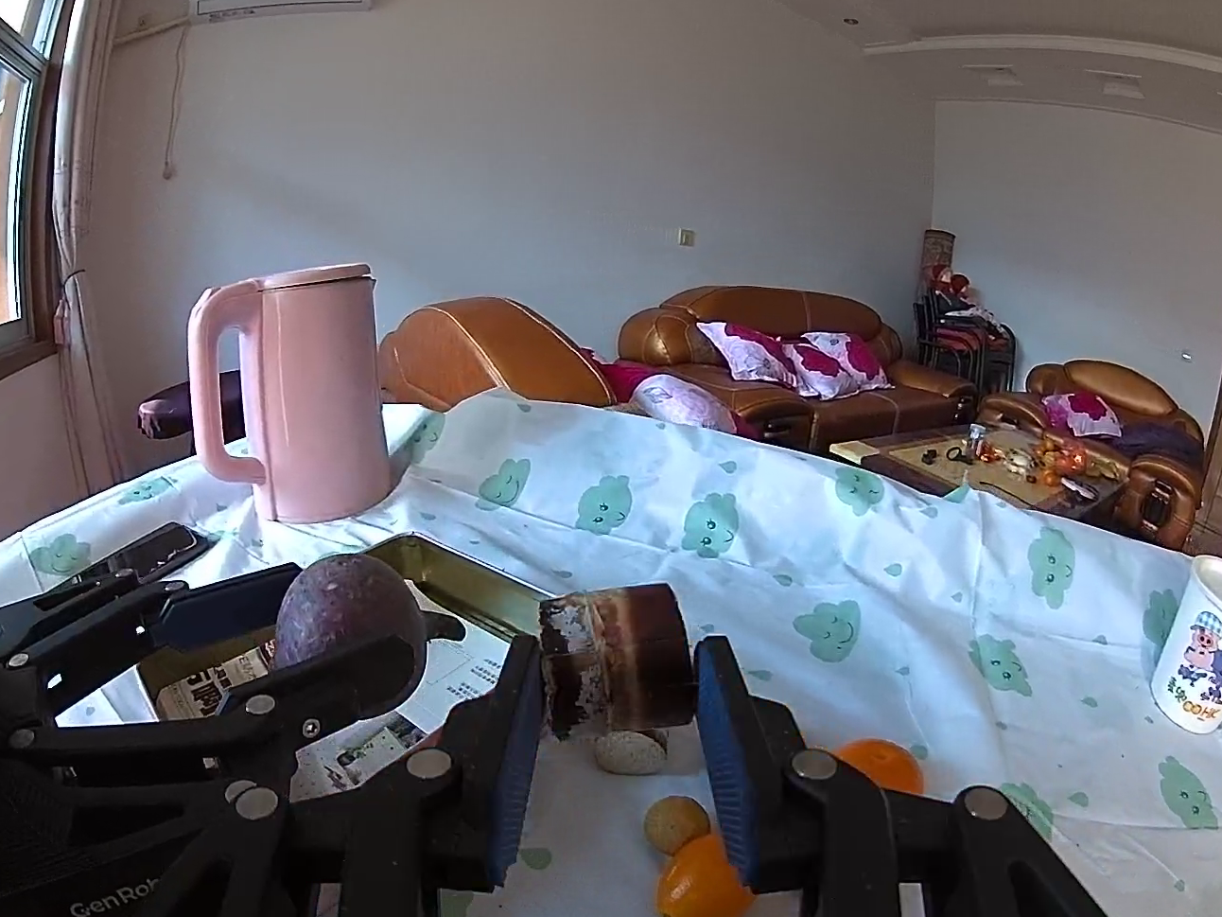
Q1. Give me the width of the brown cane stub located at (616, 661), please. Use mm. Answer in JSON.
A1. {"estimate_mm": 30}

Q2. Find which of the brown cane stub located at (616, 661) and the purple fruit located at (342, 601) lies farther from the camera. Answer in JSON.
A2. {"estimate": "purple fruit"}

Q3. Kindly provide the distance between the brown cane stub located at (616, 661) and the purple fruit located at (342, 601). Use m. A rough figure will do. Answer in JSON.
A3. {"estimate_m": 0.08}

